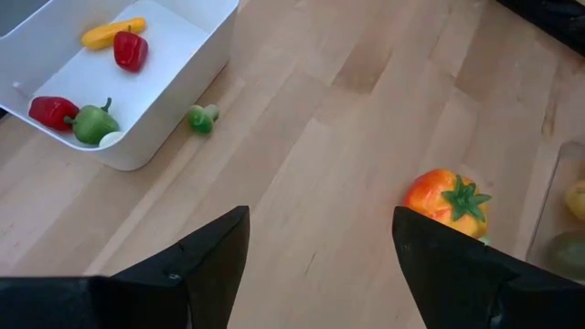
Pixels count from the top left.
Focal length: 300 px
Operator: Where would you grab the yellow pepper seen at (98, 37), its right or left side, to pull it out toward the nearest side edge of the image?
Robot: left
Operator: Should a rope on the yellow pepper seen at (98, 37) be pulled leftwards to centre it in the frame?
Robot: no
